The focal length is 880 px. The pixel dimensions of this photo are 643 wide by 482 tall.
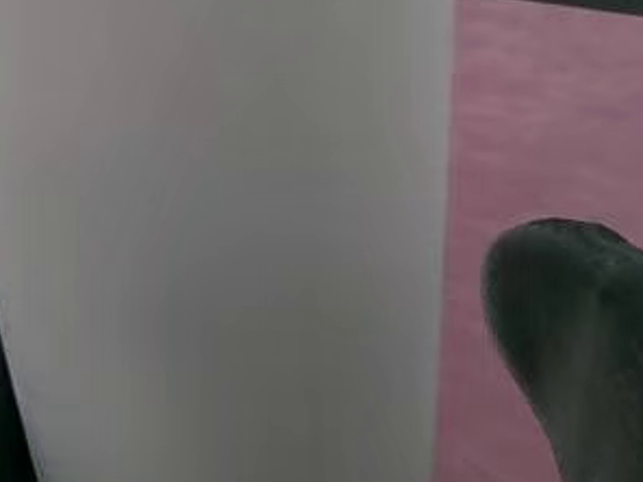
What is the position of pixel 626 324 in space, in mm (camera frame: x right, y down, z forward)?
(25, 7, 77)

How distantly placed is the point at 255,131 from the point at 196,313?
0.014 meters

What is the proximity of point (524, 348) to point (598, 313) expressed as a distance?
0.019m

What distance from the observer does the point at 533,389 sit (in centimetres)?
9.7

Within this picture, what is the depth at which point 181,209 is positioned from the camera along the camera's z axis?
0.060 meters

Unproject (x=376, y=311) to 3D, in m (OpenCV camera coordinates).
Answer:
(0.004, 0.005, 0.066)

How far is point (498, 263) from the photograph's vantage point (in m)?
0.104

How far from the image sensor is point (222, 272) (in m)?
0.061

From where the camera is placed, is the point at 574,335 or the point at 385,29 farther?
the point at 574,335

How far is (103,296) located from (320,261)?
0.016 m

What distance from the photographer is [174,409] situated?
2.57 inches

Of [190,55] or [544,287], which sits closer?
[190,55]

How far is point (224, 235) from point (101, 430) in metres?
0.020

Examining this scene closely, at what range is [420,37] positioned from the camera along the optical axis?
6.2 cm

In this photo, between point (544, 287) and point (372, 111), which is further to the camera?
point (544, 287)

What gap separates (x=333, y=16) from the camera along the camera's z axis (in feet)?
0.188

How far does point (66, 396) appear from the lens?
6.7 cm

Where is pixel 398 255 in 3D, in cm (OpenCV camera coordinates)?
(0.6, 0.1, 6.6)

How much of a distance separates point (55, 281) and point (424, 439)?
0.035m

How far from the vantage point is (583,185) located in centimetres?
31.9

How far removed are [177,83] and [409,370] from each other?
3.0 cm
